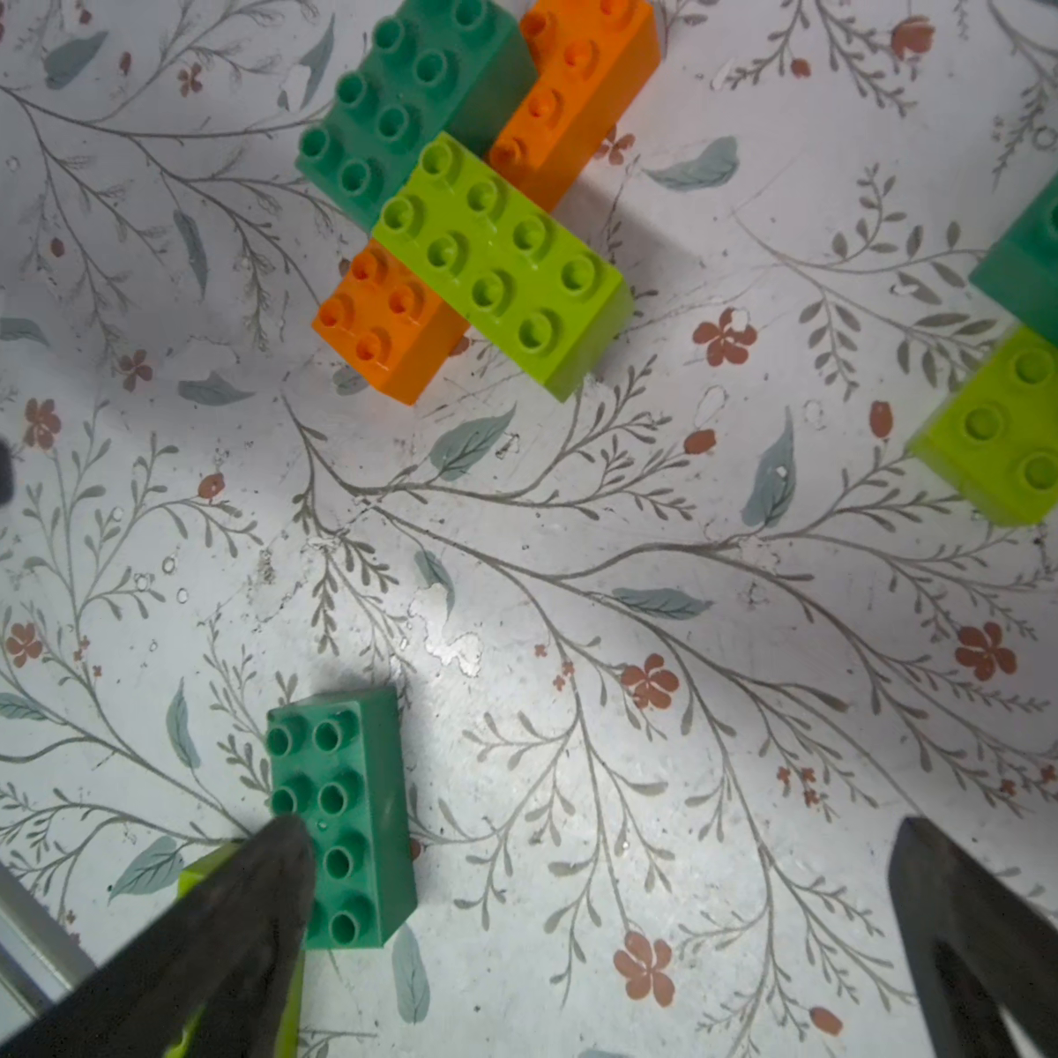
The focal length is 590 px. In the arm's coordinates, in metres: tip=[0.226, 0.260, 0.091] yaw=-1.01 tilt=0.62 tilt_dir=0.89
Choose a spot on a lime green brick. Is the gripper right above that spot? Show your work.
Lime green brick: pixel (1036, 416)
Where the gripper would land: (667, 739)
Offset right in the image ≈ 0.090 m
Offset up in the image ≈ 0.078 m
Image right, in the arm's axes = (cos(yaw), sin(yaw)) = (cos(-1.01), sin(-1.01)) = (0.532, -0.847)
Image up, in the arm's axes = (-sin(yaw), cos(yaw)) = (0.847, 0.532)
Move = offset right × image right + offset up × image up = 0.090 × (0.532, -0.847) + 0.078 × (0.847, 0.532) = (0.114, -0.035) m
New position = tip + move = (0.226, 0.260) + (0.114, -0.035) = (0.340, 0.225) m
Distance to move = √(0.114² + (-0.035)²) = 0.119 m
Lined up (within 0.02 m)? 0.119 ≥ 0.02, so no
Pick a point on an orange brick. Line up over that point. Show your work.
Orange brick: pixel (383, 321)
Where the gripper would land: (667, 739)
Offset right in the image ≈ -0.081 m
Offset up in the image ≈ 0.113 m
Image right, in the arm's axes = (cos(yaw), sin(yaw)) = (cos(-1.01), sin(-1.01)) = (0.532, -0.847)
Image up, in the arm's axes = (-sin(yaw), cos(yaw)) = (0.847, 0.532)
Move = offset right × image right + offset up × image up = -0.081 × (0.532, -0.847) + 0.113 × (0.847, 0.532) = (0.053, 0.129) m
New position = tip + move = (0.226, 0.260) + (0.053, 0.129) = (0.279, 0.389) m
Distance to move = √(0.053² + 0.129²) = 0.139 m
Lined up already (within 0.02 m)? 0.139 ≥ 0.02, so no
